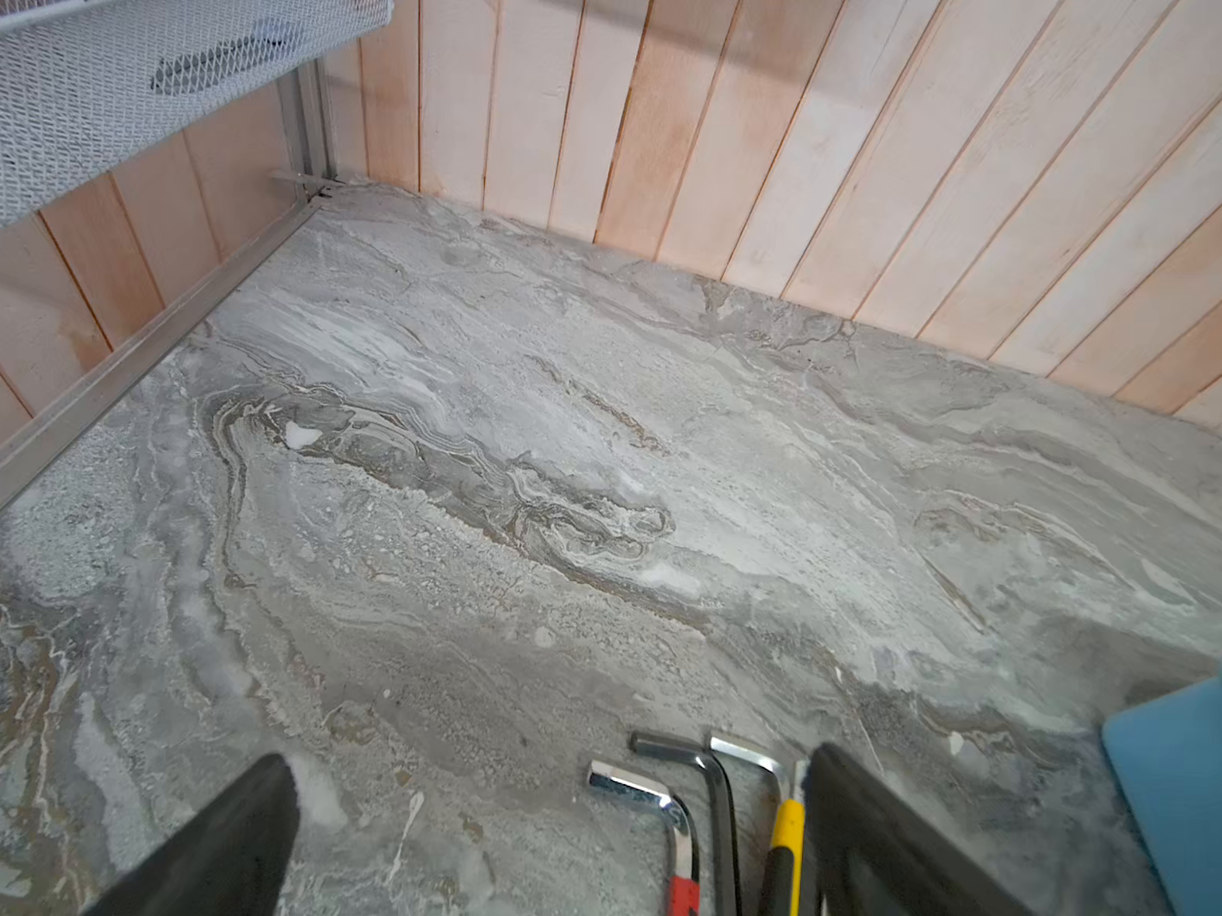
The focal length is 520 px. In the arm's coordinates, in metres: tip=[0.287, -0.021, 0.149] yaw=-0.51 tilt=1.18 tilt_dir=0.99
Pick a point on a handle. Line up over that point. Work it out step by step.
Handle: pixel (783, 864)
Spot straight below the gripper: (483, 877)
Gap right in the picture: about 0.117 m
Gap up in the picture: about 0.002 m
Picture right, in the arm's axes = (cos(yaw), sin(yaw)) = (cos(-0.51), sin(-0.51)) = (0.873, -0.488)
Picture up, in the arm's axes = (-sin(yaw), cos(yaw)) = (0.488, 0.873)
Move = gap right * picture right + gap up * picture up = 0.117 * (0.873, -0.488) + 0.002 * (0.488, 0.873) = (0.103, -0.055) m
Goal = tip + move = (0.287, -0.021) + (0.103, -0.055) = (0.390, -0.076) m
Length of the move = sqrt(0.103^2 + (-0.055)^2) = 0.117 m
Lined up before the move (within 0.02 m)? 0.117 >= 0.02, so no
